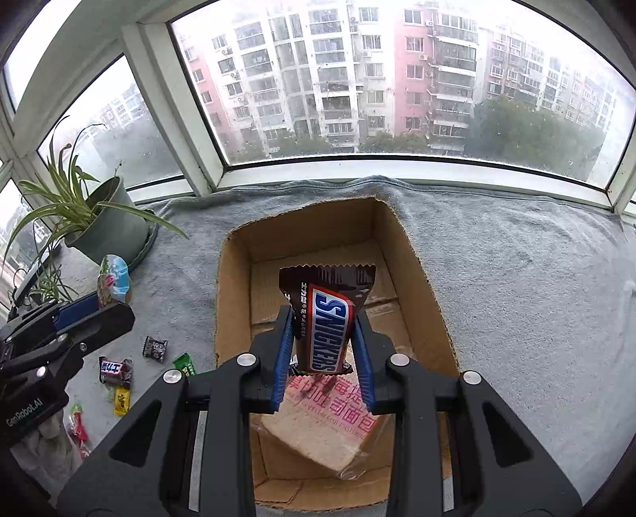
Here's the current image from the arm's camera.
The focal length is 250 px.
> From where this photo was taken, how far away is the point at 164,277?
Options: 42.8 cm | 30.3 cm | 60.5 cm
30.3 cm
> Could you tell me how far apart the point at 304,49 and the point at 164,277 really are?
Options: 19.1 cm | 36.1 cm
36.1 cm
> i need the depth for the point at 309,389
Options: 16.5 cm | 9.4 cm
16.5 cm
